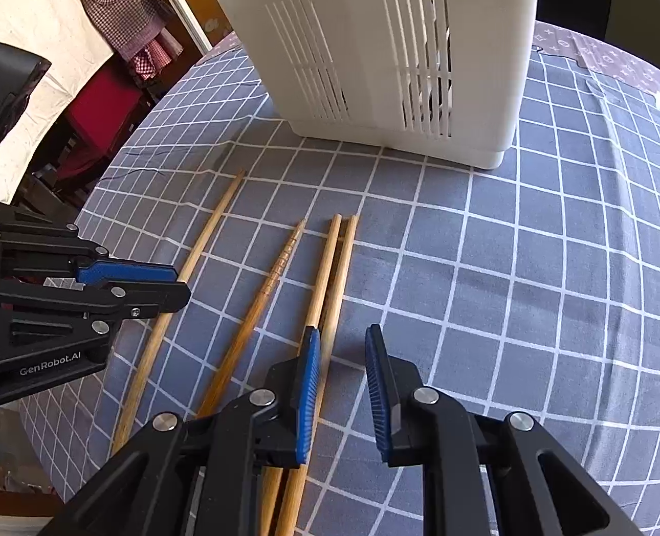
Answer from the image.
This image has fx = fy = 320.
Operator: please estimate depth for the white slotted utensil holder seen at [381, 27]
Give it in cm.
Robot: 9.3 cm
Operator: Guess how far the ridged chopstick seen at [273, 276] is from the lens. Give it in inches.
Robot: 5.9 in
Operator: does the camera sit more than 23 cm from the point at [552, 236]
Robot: No
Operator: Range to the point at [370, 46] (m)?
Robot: 0.105 m
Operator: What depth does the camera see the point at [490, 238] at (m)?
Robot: 0.133 m
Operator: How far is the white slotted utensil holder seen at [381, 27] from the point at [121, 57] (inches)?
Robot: 51.1 in
